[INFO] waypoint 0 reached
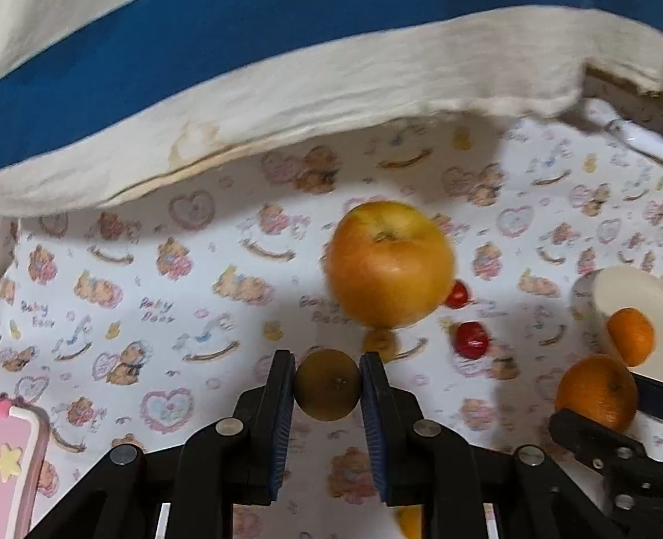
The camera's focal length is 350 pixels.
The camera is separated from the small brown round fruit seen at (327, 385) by 10.8cm.
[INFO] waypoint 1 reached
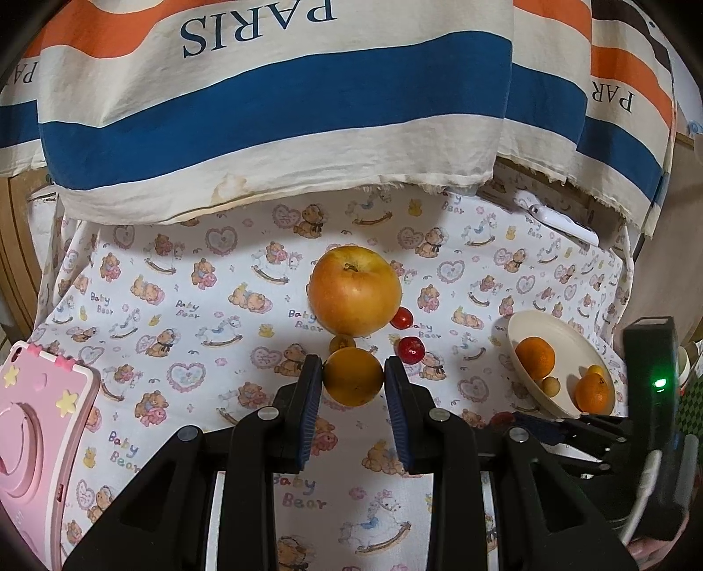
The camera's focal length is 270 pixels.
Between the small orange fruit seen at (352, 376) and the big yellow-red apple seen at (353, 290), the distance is 11.1cm.
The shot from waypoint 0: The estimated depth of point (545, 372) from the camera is 21.8cm.
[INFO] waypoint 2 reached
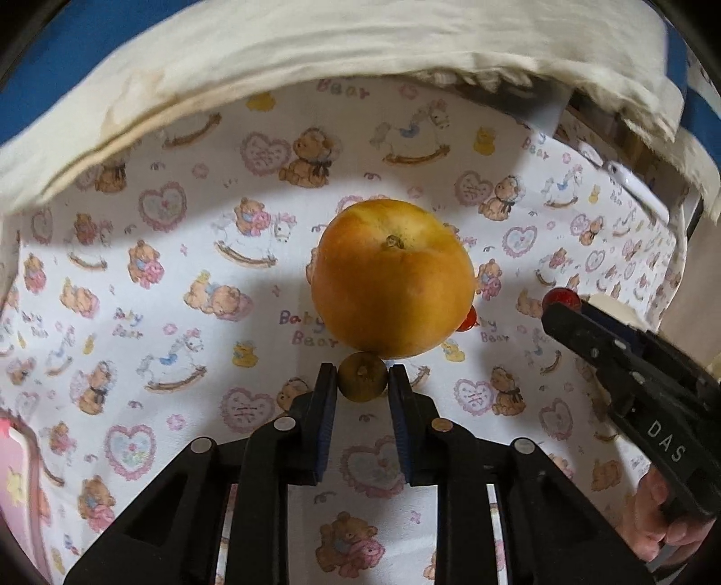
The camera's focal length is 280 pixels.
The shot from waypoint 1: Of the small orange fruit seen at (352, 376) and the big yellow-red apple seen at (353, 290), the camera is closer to the small orange fruit.
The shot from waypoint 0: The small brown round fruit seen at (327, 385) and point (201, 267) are 19.2cm apart.
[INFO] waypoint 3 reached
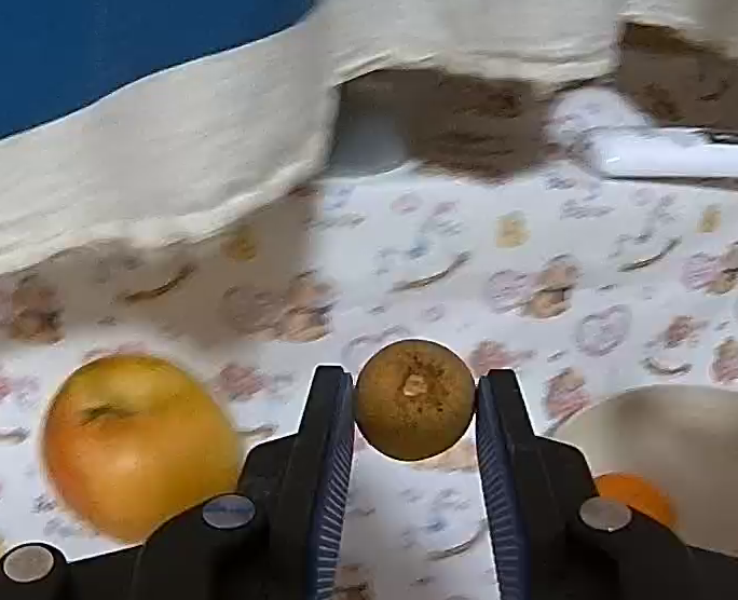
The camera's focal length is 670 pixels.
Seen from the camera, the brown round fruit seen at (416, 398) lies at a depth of 11.9cm.
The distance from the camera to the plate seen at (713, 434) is 34.5cm.
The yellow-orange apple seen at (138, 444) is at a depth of 24.9cm.
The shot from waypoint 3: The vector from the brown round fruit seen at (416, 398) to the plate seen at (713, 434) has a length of 30.3cm.
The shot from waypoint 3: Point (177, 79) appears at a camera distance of 16.6cm.
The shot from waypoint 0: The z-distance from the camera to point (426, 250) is 20.8cm.
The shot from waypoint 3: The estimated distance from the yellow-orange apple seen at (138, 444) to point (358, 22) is 18.8cm.
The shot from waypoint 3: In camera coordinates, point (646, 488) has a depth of 27.0cm.
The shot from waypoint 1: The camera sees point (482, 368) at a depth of 25.9cm.
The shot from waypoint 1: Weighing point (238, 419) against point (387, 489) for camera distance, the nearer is point (387, 489).
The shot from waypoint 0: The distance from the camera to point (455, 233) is 27.9cm.
